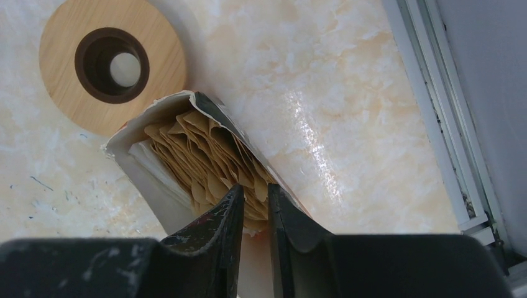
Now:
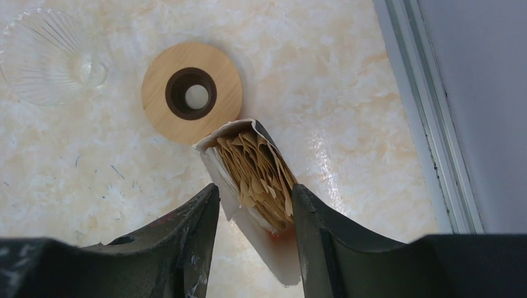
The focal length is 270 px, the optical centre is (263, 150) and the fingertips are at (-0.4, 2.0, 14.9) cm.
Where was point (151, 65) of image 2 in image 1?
[46, 31]
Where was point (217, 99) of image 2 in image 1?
[151, 69]
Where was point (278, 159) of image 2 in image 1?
[240, 145]
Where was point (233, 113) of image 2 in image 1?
[176, 85]
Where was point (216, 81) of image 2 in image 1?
[144, 43]
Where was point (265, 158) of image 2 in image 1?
[223, 146]
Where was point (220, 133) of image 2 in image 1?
[145, 119]
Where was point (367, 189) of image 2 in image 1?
[362, 159]
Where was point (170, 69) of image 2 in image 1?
[75, 34]
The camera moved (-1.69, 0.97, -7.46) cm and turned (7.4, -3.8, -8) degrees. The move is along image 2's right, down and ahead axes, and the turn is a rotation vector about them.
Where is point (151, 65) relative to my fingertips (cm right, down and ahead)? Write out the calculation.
Same point in image 1: (46, 31)
Lens distortion: small
With the camera's turn undone = (46, 31) rotated by (-7.4, 3.8, 8) degrees = (98, 50)
Disparity in x = 98 - 151 = -53 px
Pixels from centre = 98 - 263 = -165 px
Depth = (focal length * move right - pixels from centre * move ahead) / disparity = (270 * (-1.69) - (-165) * (-7.46)) / (-53) = (-456.3 - 1230.9) / (-53) = -1687.2 / (-53) = 31.8 cm
Right of the camera ≈ -13.3 cm
Down from the camera ≈ -10.2 cm
Offset = (right, down, depth) - fingertips = (-13.3, -10.2, 31.8) - (-0.4, 2.0, 14.9) = (-12.9, -12.2, 16.9) cm
Would the fingertips close on that exact spot? no
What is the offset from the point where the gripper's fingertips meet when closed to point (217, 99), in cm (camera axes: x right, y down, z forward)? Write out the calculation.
Same point in image 1: (151, 69)
Lens distortion: small
With the camera's turn undone = (151, 69) rotated by (-7.4, 3.8, 8) degrees = (184, 94)
Disparity in x = 184 - 217 = -33 px
Pixels from centre = 184 - 263 = -79 px
Depth = (focal length * move right - pixels from centre * move ahead) / disparity = (270 * (-1.69) - (-79) * (-7.46)) / (-33) = (-456.3 - 589.34) / (-33) = -1045.64 / (-33) = 31.7 cm
Right of the camera = (x - centre x) * depth / focal length = (217 - 263) * 31.7 / 270 = -5.4 cm
Down from the camera = (y - centre y) * depth / focal length = (99 - 150) * 31.7 / 270 = -6.0 cm
Offset = (right, down, depth) - fingertips = (-5.4, -6.0, 31.7) - (-0.4, 2.0, 14.9) = (-5.0, -8.0, 16.8) cm
Would the fingertips close on that exact spot? no
